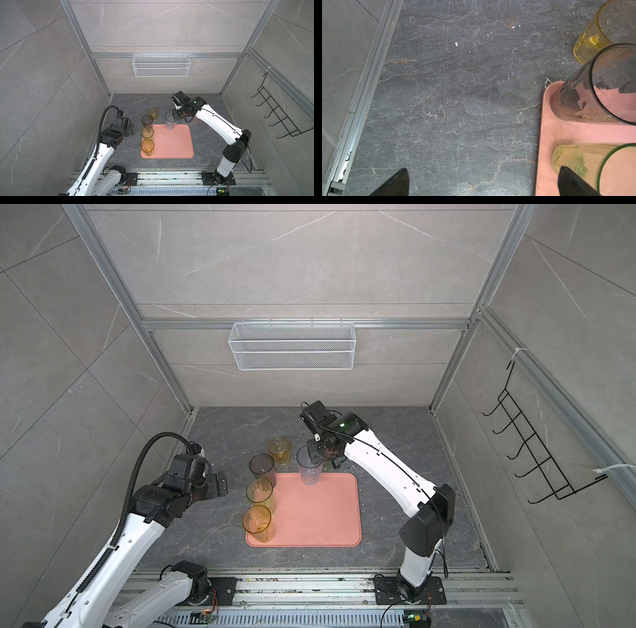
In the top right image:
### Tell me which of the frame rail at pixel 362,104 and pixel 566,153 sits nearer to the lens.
pixel 566,153

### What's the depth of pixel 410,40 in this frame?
33.8 centimeters

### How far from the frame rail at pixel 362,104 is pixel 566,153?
41.6 centimeters

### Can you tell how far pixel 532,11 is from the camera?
32.9 centimeters

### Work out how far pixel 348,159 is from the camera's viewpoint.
31.7 centimeters

